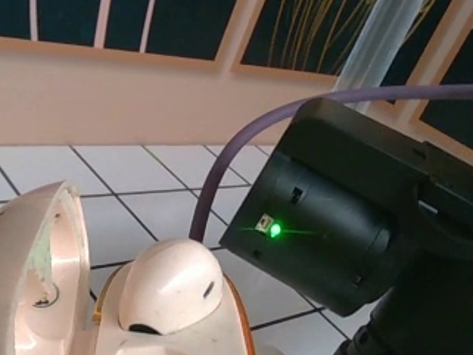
Prompt: Sorting the image centre and the lid by x ascending, which comes first, the object or the centre?
Response: The object

Prompt: Suppose a camera move to centre the lid is too large. Which side of centre will the lid end up on, left or right?
Response: Right

